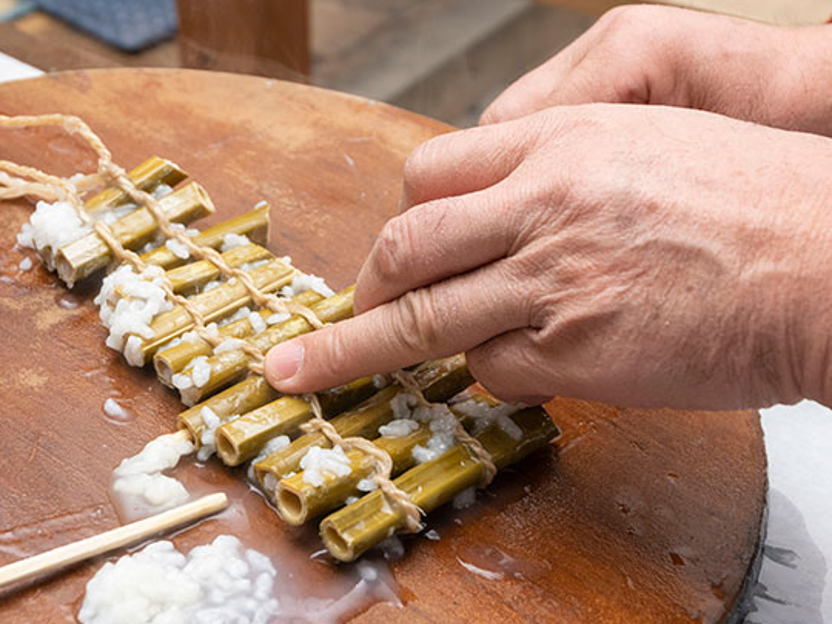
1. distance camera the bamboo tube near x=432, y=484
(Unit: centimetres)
60.4 cm.
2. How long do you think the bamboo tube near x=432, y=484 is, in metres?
0.088 m.
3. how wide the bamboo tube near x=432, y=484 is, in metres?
Something like 0.016 m.
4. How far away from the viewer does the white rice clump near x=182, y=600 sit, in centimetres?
Close to 57.0 cm.
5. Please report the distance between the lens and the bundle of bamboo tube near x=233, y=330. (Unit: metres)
About 0.667 m.
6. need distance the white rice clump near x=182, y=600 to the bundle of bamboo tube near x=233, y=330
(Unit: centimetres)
It's about 13.2 cm.
